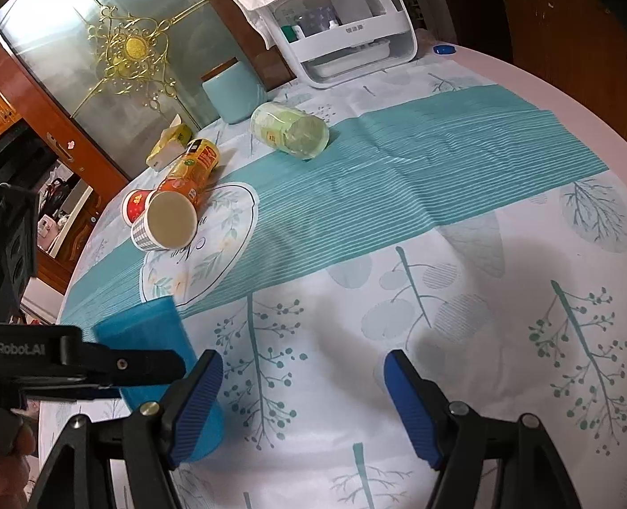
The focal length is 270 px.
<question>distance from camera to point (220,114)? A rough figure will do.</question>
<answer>52 centimetres</answer>
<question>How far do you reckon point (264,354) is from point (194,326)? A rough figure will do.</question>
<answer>9 centimetres</answer>
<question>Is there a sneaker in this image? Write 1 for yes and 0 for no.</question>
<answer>0</answer>
